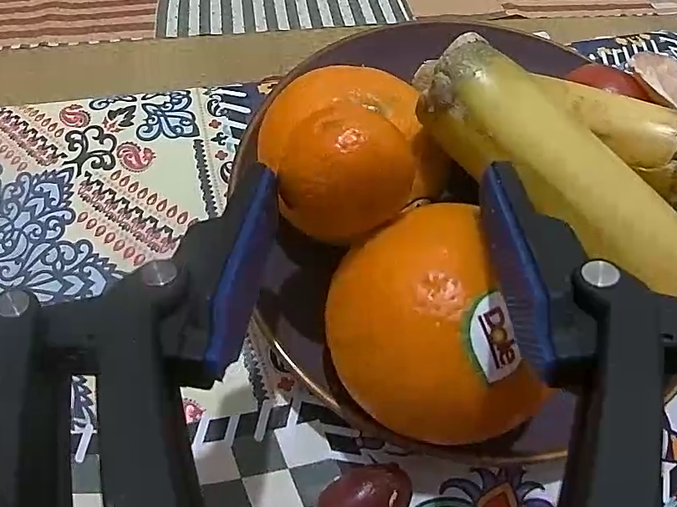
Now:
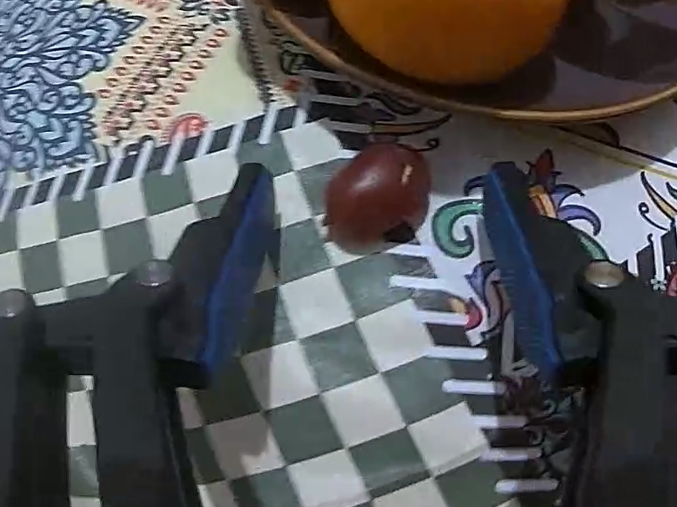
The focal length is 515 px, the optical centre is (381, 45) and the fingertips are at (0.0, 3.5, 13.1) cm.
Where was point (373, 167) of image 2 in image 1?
[362, 491]
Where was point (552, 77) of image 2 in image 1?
[524, 430]
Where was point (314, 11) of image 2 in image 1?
[312, 334]
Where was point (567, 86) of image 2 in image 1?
[538, 428]
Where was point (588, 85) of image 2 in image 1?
[558, 424]
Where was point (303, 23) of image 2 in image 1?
[299, 348]
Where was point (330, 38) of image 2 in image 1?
[326, 378]
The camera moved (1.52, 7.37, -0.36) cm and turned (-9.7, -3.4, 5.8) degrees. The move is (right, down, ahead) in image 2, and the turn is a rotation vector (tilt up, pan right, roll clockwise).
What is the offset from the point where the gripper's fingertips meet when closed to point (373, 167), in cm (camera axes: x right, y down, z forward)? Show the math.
In image 1: (362, 491)
Lens distortion: too large to triangulate
Depth: about 12.3 cm
Right of the camera = (x - centre x) * depth / focal length = (373 - 381) * 12.3 / 515 = -0.2 cm
Down from the camera = (y - centre y) * depth / focal length = (167 - 45) * 12.3 / 515 = 2.9 cm
From the fingertips = (right, down, depth) - fingertips = (-0.2, 2.9, 12.3) - (0.0, 3.5, 13.1) = (-0.2, -0.6, -0.8) cm
Would the fingertips close on that exact spot? yes
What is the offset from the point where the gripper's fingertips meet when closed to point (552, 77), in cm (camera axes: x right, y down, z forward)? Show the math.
In image 1: (524, 430)
Lens distortion: too large to triangulate
Depth: about 14.2 cm
Right of the camera: about 4.9 cm
Down from the camera: about 0.9 cm
From the fingertips = (right, down, depth) - fingertips = (4.9, 0.9, 14.2) - (0.0, 3.5, 13.1) = (4.9, -2.6, 1.1) cm
Would the fingertips close on that exact spot? no
